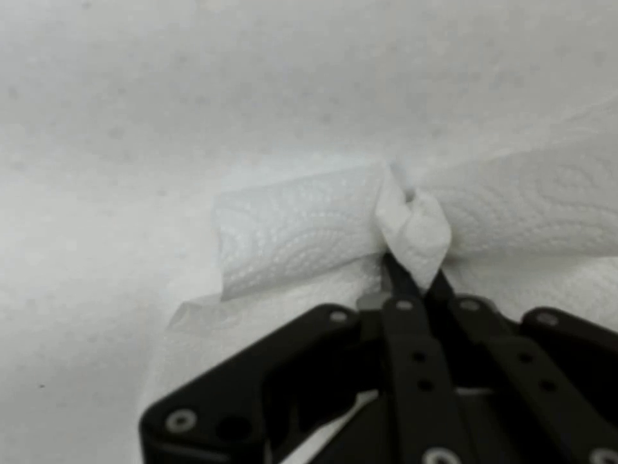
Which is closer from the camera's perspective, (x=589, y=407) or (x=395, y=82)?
(x=589, y=407)

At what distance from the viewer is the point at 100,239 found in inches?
6.82

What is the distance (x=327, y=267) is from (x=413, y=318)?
50mm

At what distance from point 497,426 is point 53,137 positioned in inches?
6.07

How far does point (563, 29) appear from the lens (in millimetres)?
136

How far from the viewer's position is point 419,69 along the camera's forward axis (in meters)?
0.14

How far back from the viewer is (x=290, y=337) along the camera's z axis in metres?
0.11

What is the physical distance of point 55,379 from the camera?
202mm

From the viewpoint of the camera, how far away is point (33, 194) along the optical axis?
167mm

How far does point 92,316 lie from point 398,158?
0.431ft

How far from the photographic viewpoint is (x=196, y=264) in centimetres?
17.6

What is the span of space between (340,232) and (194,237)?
53 mm

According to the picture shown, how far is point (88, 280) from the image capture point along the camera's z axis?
0.593ft

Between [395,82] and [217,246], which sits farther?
[217,246]

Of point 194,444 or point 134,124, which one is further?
point 134,124

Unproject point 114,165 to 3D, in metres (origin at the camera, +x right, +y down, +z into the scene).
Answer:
(-0.065, -0.022, 0.161)

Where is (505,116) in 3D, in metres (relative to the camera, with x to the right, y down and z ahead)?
(0.062, -0.036, 0.147)
